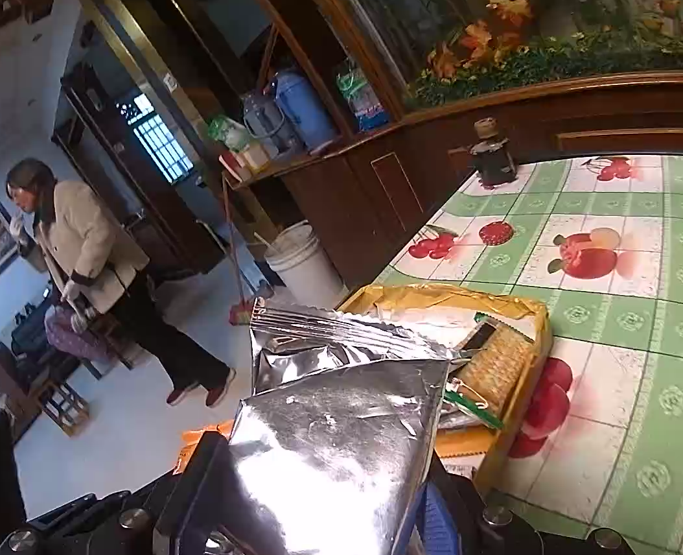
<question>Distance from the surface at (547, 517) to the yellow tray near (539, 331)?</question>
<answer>About 4.8 inches apart.</answer>
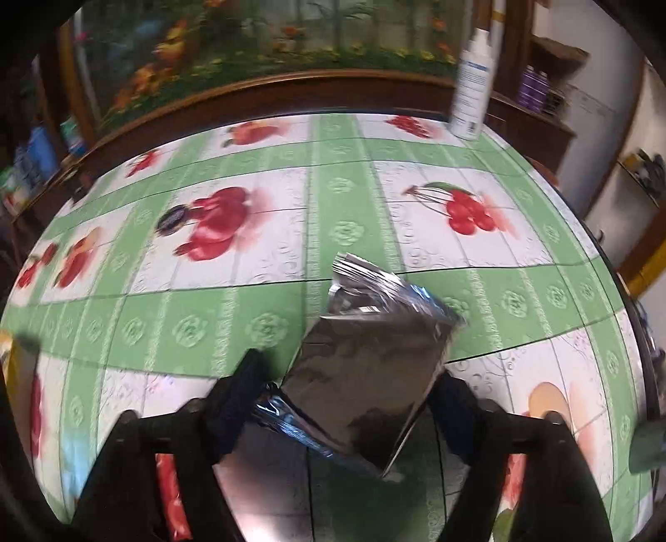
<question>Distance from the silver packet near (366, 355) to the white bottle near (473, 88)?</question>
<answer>About 13.5 inches apart.</answer>
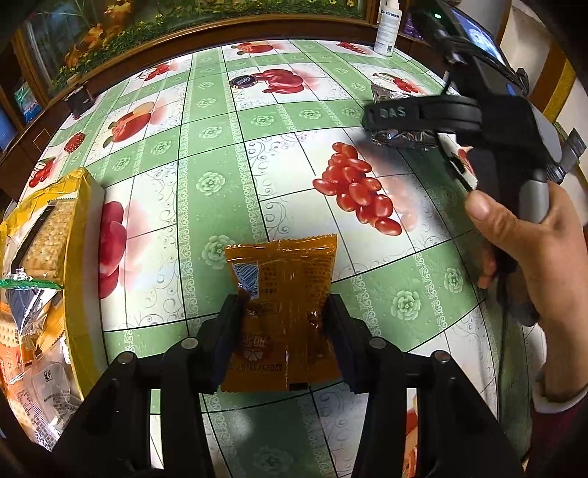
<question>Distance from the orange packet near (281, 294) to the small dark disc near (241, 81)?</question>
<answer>About 10.8 inches apart.</answer>
